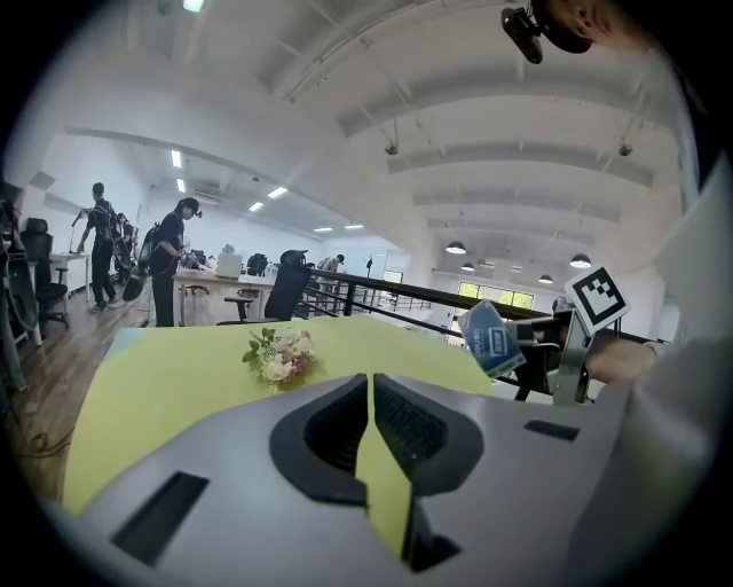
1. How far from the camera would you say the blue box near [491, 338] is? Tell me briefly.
Close to 0.16 meters.
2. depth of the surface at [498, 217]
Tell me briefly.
Close to 4.05 meters.
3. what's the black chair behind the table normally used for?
Sitting at a desk
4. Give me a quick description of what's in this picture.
A fisheye view over a gripper's dark jaws shows a yellow tabletop with a small bunch of flowers, a second gripper holding a blue box, and people working in a large white office space behind.
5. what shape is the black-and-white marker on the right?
Square
